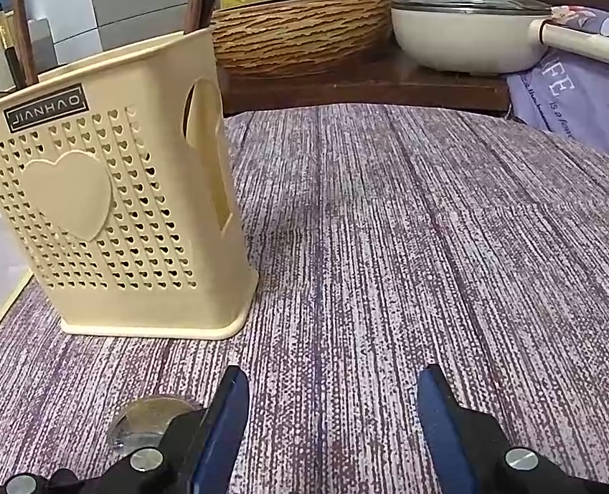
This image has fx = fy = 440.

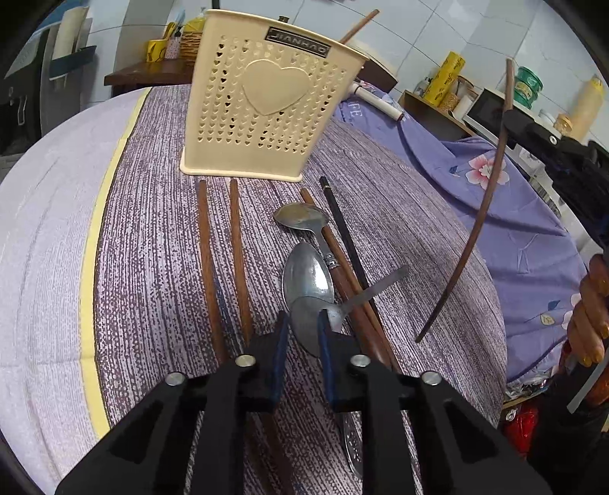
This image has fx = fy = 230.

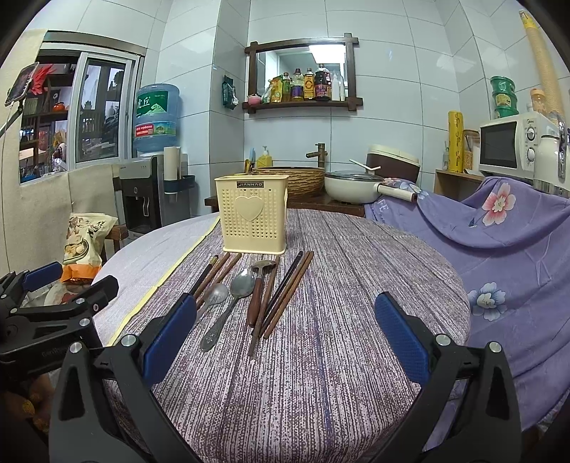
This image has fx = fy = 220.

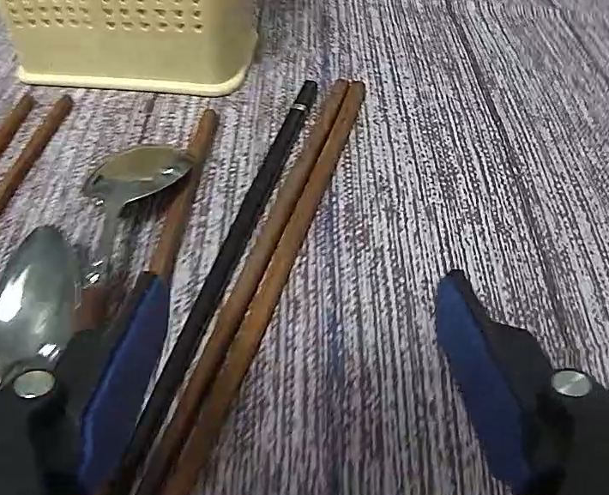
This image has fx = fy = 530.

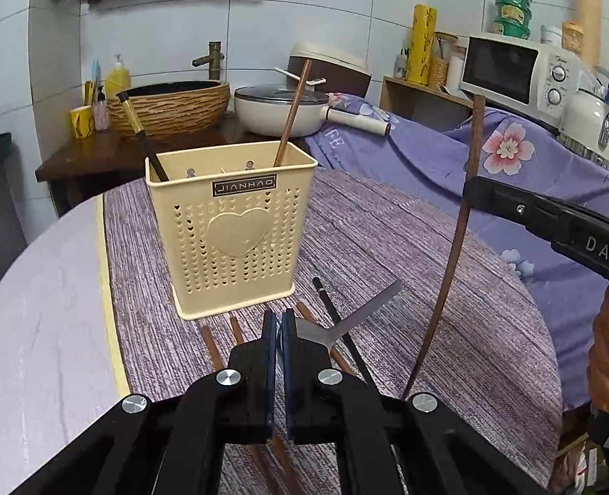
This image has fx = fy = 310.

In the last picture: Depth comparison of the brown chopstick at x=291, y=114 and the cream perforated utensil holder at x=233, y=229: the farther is the brown chopstick.
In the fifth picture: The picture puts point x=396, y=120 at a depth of 83.7 cm.
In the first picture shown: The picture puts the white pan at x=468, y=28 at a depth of 56.2 cm.
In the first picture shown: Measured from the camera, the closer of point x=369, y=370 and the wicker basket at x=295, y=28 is point x=369, y=370.
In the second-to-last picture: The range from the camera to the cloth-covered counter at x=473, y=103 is 24.5 cm.
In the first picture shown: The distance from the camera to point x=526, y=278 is 23.6 cm.
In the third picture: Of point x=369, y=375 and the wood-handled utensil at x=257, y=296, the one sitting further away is the wood-handled utensil at x=257, y=296.
